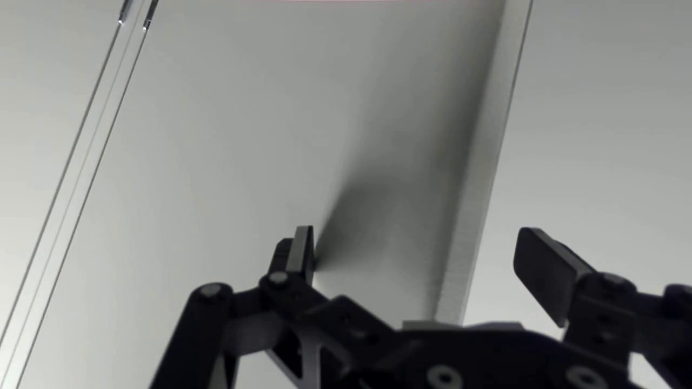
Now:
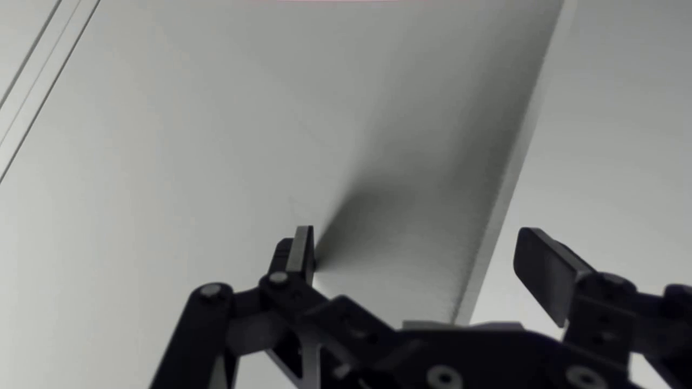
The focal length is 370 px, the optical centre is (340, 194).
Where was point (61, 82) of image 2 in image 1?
[113, 139]
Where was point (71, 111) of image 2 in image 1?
[124, 163]
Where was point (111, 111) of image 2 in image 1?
[157, 157]
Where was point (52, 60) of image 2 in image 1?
[104, 120]
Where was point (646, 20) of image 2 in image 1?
out of view
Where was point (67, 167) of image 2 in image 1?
[126, 213]
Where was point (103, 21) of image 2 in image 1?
[141, 78]
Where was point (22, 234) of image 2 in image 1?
[97, 278]
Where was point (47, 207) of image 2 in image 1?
[114, 251]
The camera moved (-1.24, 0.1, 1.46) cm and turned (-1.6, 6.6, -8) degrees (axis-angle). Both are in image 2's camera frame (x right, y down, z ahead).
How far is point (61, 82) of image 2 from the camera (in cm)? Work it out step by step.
Match in image 1: (113, 139)
Lens distortion: small
With the camera's turn undone = (113, 139) rotated by (1.6, -6.6, 8) degrees = (60, 86)
Shift in y = 86 - 82 = 4 px, too small to triangulate
Depth by eye ≈ 50.9 cm
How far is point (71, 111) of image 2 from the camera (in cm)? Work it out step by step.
Match in image 1: (124, 163)
Lens distortion: small
With the camera's turn undone = (124, 163) rotated by (1.6, -6.6, 8) degrees = (69, 114)
Shift in y = 114 - 111 = 3 px, too small to triangulate
Depth by eye ≈ 51.2 cm
